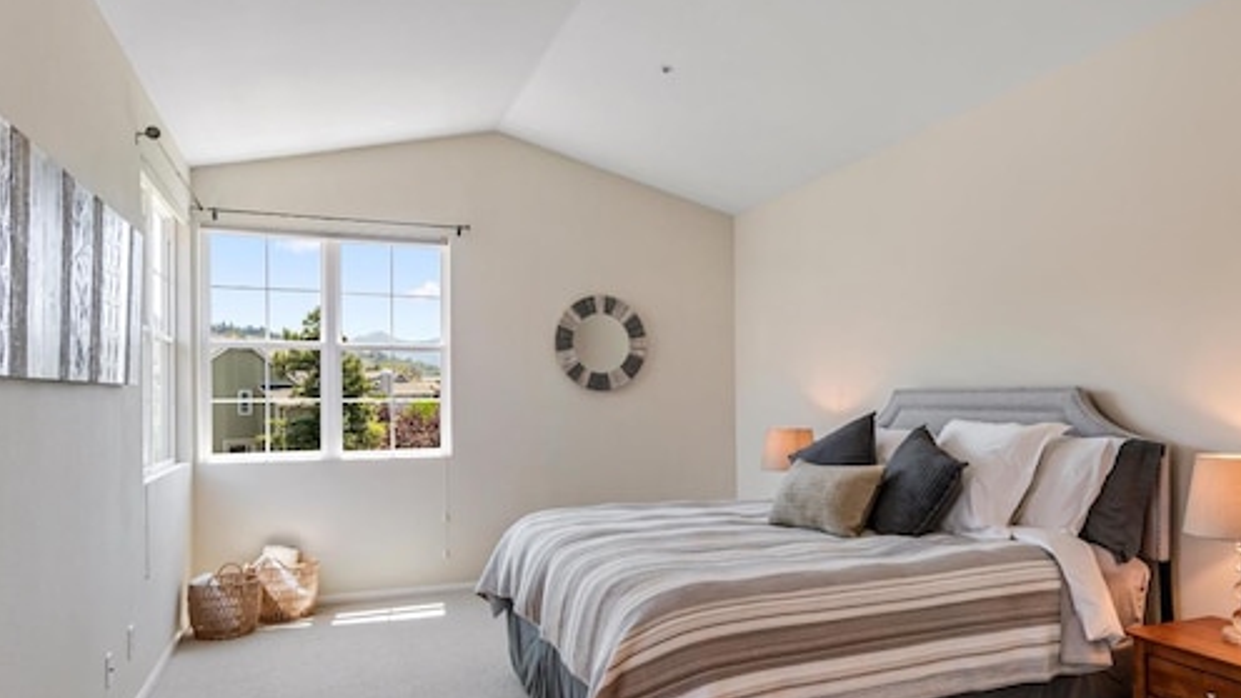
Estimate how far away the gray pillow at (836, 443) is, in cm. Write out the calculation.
Edges: (789, 459), (876, 458)
Physical size ~ 39.7 cm
Apparent size = sqrt((876 - 789)**2 + (459 - 458)**2) = 87 px
Focal length ~ 840 px
Distance from the camera = focal length * physical size / apparent size = 840 * 39.7 / 87 = 383.3 cm
